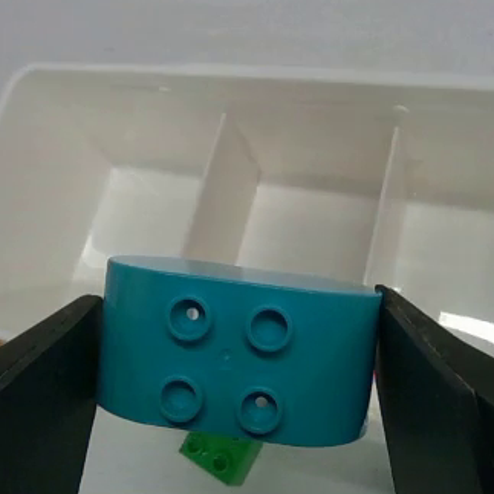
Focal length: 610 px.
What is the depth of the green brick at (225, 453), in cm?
29.2
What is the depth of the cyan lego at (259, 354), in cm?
12.6
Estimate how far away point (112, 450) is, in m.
0.327
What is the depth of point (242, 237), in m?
0.342
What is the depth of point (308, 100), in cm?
27.6
